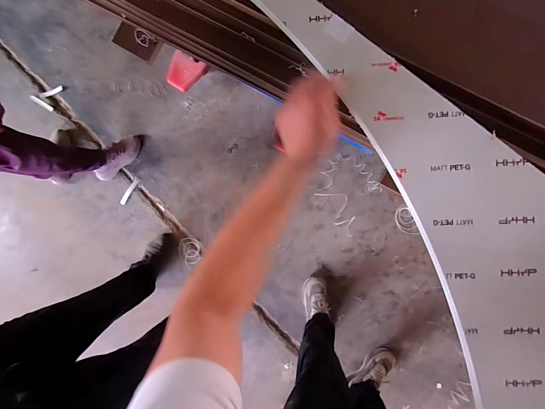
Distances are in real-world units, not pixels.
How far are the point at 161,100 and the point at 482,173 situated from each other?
4.574 feet

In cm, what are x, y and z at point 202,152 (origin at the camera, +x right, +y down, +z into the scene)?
(-34.3, -25.7, 139.3)

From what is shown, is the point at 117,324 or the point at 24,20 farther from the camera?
the point at 24,20

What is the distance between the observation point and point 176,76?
4.097ft

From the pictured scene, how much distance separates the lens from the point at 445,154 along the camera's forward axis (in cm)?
42.8

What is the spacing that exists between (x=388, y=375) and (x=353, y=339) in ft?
0.657

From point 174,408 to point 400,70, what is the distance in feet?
1.640

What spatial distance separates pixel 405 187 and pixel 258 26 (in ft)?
1.207

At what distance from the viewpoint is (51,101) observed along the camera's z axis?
56.81 inches

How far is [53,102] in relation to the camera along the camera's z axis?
1446 millimetres

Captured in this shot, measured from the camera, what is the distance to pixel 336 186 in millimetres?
1332

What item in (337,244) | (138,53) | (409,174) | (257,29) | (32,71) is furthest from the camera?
(32,71)

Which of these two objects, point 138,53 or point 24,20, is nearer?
point 138,53

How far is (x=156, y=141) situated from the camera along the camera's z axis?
4.697 ft

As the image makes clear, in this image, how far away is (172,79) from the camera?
125.4cm

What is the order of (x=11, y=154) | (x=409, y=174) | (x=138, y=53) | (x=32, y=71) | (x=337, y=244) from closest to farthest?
(x=409, y=174)
(x=138, y=53)
(x=11, y=154)
(x=337, y=244)
(x=32, y=71)

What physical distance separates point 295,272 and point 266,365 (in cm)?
45.4

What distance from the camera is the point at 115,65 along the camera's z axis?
4.469ft

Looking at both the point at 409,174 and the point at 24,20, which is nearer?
the point at 409,174

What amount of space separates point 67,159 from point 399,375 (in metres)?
1.640

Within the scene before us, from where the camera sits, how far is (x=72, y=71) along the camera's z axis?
4.600ft

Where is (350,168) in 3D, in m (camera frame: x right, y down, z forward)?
(0.378, -0.175, 1.368)

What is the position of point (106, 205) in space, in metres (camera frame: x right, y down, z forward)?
(-0.825, 0.005, 1.413)
